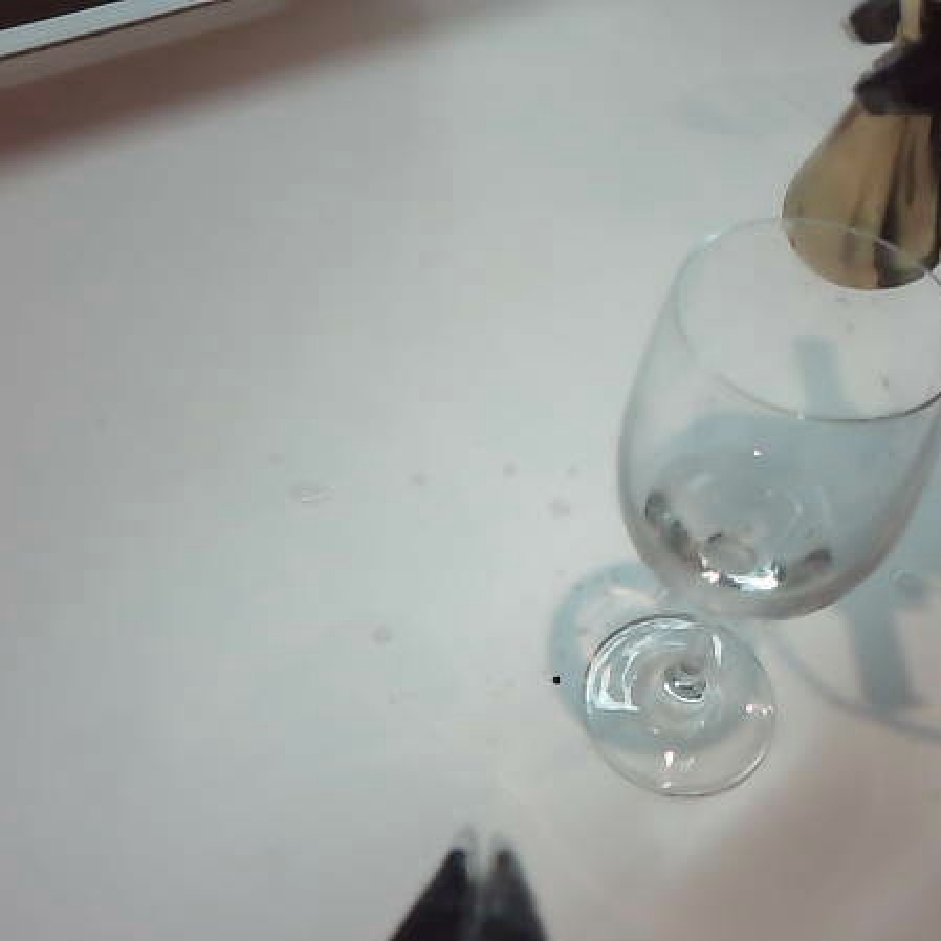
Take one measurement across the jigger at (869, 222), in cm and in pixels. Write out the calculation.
Actual span: about 4.4 cm
Edges: (860, 288), (884, 116)
Span in the image = sqrt((884 - 860)^2 + (288 - 116)^2) = 174 px
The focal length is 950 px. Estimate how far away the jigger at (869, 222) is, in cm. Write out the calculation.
Depth = focal length * actual span / span in the image = 950 * 4.4 / 174 = 24.0 cm
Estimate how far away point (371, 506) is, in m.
0.412
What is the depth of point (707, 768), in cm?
35.0
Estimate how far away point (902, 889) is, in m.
0.331
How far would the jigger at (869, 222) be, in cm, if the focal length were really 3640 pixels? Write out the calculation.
Depth = focal length * actual span / span in the image = 3640 * 4.4 / 174 = 92.0 cm
